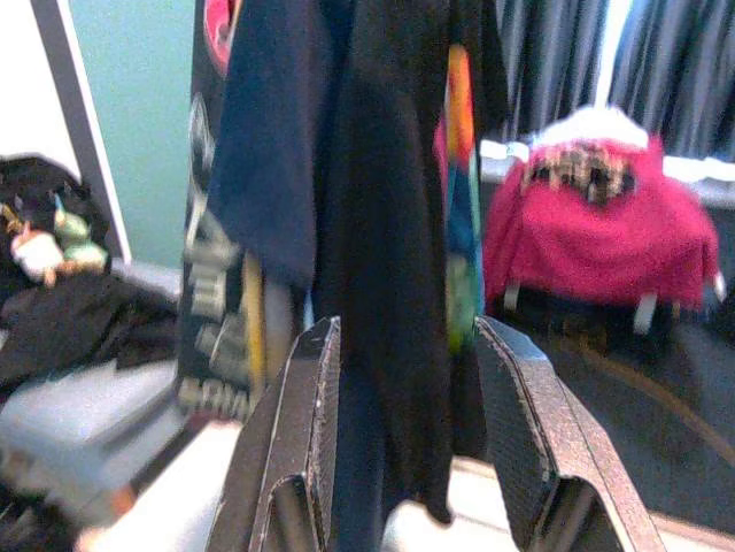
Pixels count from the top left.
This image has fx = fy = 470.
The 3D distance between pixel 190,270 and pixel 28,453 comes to 838 mm.
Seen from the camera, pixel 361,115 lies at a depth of 281 mm.
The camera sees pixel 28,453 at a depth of 902 mm.
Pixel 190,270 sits 346 mm from the camera.
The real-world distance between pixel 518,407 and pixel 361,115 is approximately 233 mm.
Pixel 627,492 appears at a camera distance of 67 mm.
